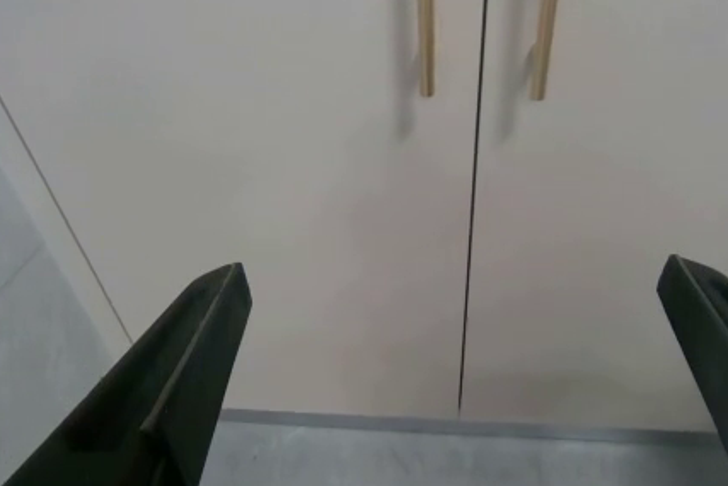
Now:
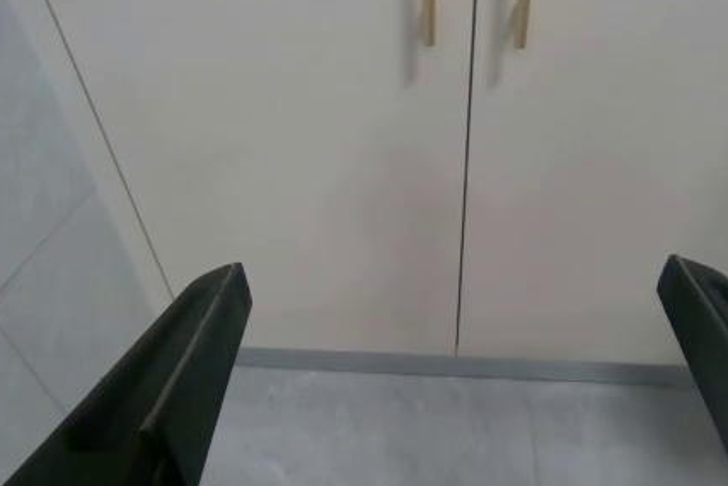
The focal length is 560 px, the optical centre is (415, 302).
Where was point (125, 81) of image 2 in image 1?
[64, 131]
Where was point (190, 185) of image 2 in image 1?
[149, 244]
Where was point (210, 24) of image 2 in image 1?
[160, 68]
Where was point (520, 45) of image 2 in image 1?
[538, 96]
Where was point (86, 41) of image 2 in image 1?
[13, 86]
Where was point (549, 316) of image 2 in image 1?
[564, 382]
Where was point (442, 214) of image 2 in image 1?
[442, 277]
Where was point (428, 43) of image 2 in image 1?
[426, 93]
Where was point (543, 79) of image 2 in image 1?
[564, 131]
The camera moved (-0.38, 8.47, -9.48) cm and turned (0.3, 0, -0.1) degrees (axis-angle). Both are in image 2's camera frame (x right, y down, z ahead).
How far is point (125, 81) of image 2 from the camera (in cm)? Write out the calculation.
Same point in image 1: (64, 131)
Lens distortion: small
With the camera's turn undone = (64, 131) rotated by (-0.3, 0, 0.1) degrees = (65, 134)
Parallax in x = 65 - 125 = -60 px
Pixels from centre = 65 - 415 = -350 px
Depth = (focal length * move right - pixels from centre * move ahead) / parallax = (560 * (-0.38) - (-350) * (-9.48)) / (-60) = (-212.8 - 3318) / (-60) = -3530.8 / (-60) = 58.8 cm
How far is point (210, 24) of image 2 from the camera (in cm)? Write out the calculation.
Same point in image 1: (160, 68)
Lens distortion: small
With the camera's turn undone = (160, 68) rotated by (-0.3, 0, 0.1) degrees = (161, 71)
Parallax in x = 161 - 210 = -49 px
Pixels from centre = 161 - 415 = -254 px
Depth = (focal length * move right - pixels from centre * move ahead) / parallax = (560 * (-0.38) - (-254) * (-9.48)) / (-49) = (-212.8 - 2407.92) / (-49) = -2620.72 / (-49) = 53.5 cm
